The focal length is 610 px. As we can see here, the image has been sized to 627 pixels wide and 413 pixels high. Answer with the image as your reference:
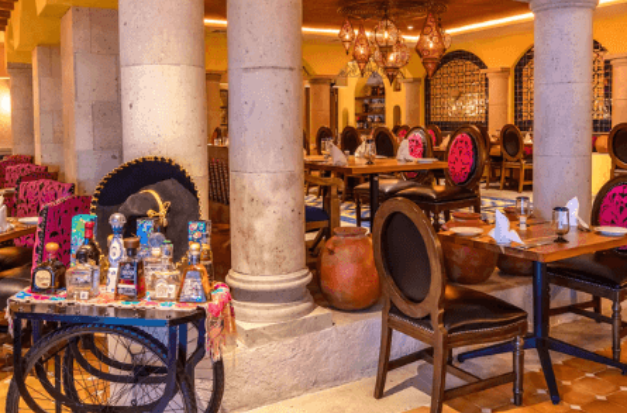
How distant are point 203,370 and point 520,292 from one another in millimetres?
2321

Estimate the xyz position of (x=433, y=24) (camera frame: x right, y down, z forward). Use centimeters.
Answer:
(136, -208, 687)

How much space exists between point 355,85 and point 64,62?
11778 mm

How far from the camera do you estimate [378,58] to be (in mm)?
7248

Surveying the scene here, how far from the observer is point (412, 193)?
5661 mm

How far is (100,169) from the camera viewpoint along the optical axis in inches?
207

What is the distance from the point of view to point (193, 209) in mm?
2911

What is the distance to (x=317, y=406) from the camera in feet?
10.3

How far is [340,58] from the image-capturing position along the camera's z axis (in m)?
13.3

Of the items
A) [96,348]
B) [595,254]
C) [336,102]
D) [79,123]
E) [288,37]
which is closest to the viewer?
[96,348]

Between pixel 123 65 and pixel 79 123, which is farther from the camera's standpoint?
pixel 79 123

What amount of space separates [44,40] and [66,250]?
4.17 m

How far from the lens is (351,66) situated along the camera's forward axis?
8500mm

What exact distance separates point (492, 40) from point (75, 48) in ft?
32.4

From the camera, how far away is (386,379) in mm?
3497

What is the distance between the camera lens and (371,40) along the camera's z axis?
6.95 meters

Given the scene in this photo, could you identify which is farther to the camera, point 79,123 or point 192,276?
point 79,123

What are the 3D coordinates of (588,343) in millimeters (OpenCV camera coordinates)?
(1770, 876, 4096)

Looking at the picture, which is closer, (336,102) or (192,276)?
(192,276)

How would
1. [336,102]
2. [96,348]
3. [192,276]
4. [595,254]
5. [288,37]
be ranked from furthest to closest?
[336,102], [595,254], [288,37], [96,348], [192,276]

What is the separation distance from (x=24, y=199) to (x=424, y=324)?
10.2ft

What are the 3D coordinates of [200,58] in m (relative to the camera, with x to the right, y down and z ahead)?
(-0.58, -0.76, 3.05)

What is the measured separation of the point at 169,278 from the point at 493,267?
2.57m
